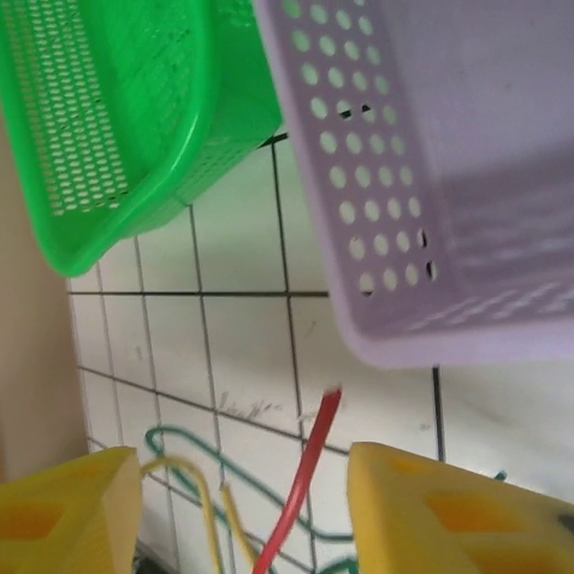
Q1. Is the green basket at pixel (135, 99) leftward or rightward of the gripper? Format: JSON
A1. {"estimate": "left"}

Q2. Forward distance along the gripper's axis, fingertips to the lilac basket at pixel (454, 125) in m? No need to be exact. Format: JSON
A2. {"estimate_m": 0.16}

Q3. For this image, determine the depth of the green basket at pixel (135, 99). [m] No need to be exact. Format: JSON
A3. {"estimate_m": 0.42}

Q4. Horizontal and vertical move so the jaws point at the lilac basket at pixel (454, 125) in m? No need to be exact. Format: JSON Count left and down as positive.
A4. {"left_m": -0.10, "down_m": -0.05}

